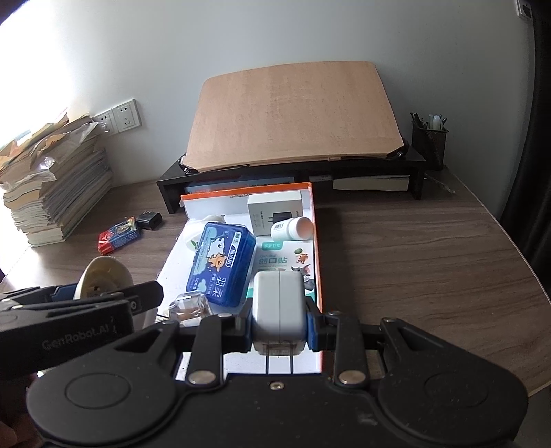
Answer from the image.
### The white power adapter seen at (279, 307) won't move. To reach it, does the pen holder seen at (429, 145) go up or down in the image?
Down.

### To get the white power adapter seen at (279, 307) over to the pen holder seen at (429, 145), would it have to move closer to the camera or farther from the camera?
Farther.

### Is the white power adapter seen at (279, 307) found to the left or right of the pen holder seen at (429, 145) in this wrist-cam image?
Left.

### Is the white power adapter seen at (279, 307) wider than 0.04 m across?
No.

